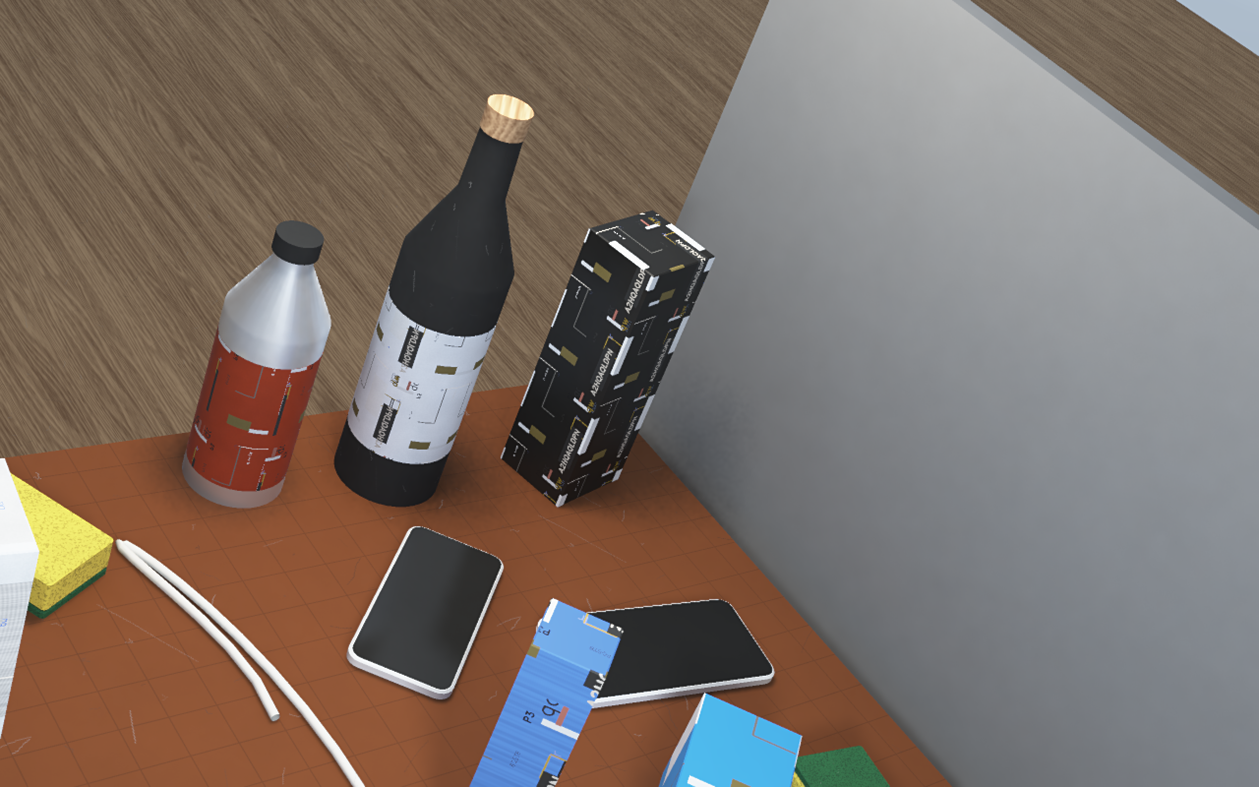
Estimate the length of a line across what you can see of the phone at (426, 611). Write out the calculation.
True span ≈ 7.0 cm
Edge pixels: (377, 591), (476, 632)
Span in the image = √((476 - 377)² + (632 - 591)²) = 107 px
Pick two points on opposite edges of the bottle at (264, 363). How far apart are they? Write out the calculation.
True span ≈ 6.6 cm
Edge pixels: (212, 348), (314, 378)
Span in the image = √((314 - 212)² + (378 - 348)²) = 106 px
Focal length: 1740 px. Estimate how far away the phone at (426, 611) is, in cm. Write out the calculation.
Depth = focal length × true span / span in the image = 1740 × 7.0 / 107 = 113.8 cm
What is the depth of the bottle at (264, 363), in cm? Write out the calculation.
Depth = focal length × true span / span in the image = 1740 × 6.6 / 106 = 108.3 cm
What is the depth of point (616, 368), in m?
1.211
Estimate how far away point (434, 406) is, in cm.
117.1
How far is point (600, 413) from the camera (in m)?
1.237
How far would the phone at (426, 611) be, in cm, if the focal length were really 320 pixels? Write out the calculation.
Depth = focal length × true span / span in the image = 320 × 7.0 / 107 = 20.9 cm
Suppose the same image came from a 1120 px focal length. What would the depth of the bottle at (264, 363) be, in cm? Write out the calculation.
Depth = focal length × true span / span in the image = 1120 × 6.6 / 106 = 69.7 cm
